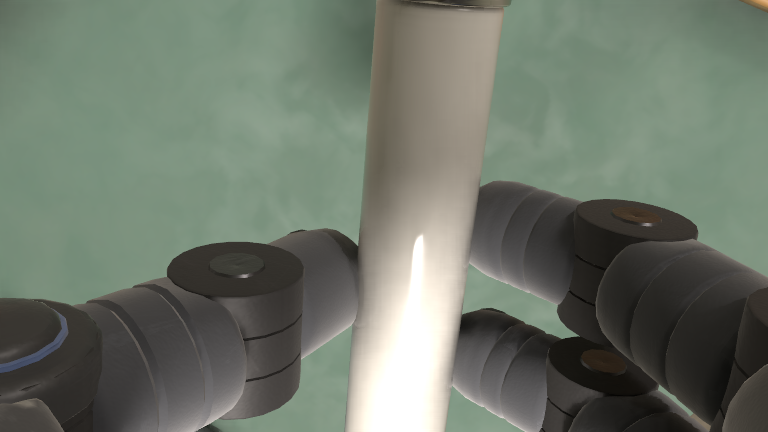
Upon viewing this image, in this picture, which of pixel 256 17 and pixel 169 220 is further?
pixel 169 220

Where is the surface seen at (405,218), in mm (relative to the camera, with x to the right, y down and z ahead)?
(4, 0, 129)

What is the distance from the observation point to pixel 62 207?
407 mm

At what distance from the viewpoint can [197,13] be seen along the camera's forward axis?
0.366 meters

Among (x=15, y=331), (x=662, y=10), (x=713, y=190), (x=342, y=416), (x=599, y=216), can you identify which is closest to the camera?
(x=15, y=331)

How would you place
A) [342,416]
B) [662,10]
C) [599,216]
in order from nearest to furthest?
[599,216] → [662,10] → [342,416]

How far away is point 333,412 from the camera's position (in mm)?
449

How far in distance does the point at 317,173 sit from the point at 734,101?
0.750 feet

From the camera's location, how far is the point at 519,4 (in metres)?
0.358

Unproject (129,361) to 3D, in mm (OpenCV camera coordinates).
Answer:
(-36, 21, 100)

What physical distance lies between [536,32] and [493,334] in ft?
0.832

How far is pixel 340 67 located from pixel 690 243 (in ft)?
0.925

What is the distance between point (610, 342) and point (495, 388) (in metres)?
0.029

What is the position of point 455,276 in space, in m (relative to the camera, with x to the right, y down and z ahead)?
(0.014, 0.012, 0.136)

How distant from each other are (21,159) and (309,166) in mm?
166

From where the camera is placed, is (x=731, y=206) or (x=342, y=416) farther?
(x=342, y=416)

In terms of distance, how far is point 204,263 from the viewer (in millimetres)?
125

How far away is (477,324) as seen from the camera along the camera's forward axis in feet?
0.490

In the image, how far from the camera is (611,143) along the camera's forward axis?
381mm

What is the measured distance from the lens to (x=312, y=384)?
44.2cm

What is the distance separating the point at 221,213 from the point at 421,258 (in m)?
0.292

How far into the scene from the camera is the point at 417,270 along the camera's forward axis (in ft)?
0.433

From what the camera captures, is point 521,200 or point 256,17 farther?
point 256,17
